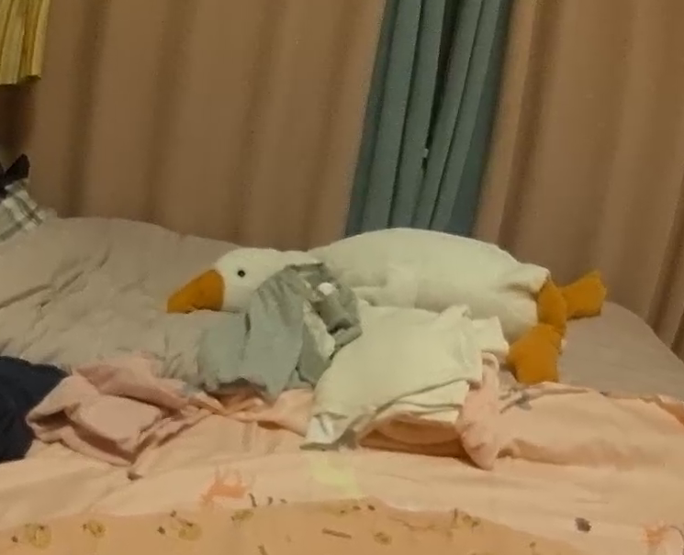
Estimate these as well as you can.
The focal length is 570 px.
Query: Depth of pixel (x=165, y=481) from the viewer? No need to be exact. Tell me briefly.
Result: 0.6 m or so.
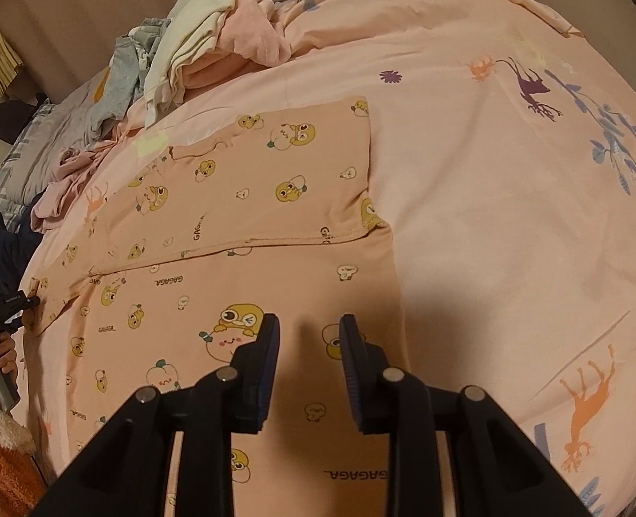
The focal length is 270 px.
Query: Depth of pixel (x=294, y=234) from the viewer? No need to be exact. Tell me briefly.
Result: 0.2 m or so.
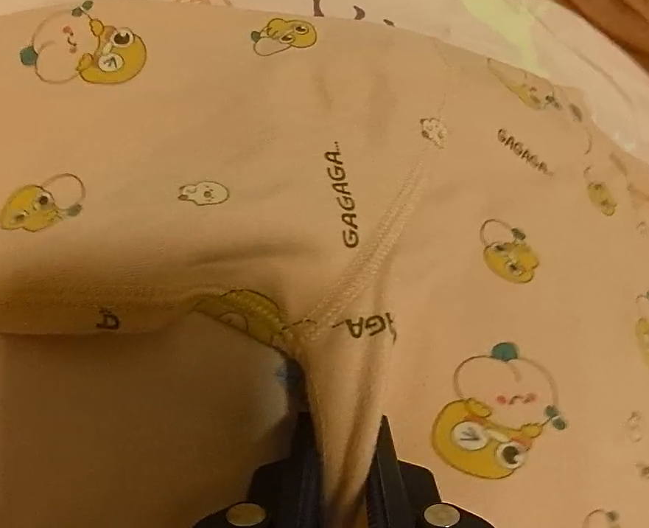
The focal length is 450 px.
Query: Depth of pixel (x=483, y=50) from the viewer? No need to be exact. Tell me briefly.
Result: 0.2 m or so.
